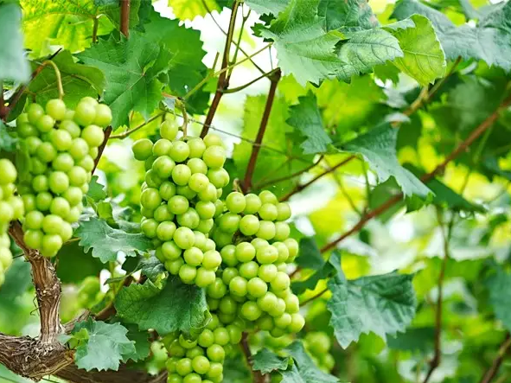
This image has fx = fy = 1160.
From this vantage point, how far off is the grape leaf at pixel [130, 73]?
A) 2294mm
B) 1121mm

B) 1121mm

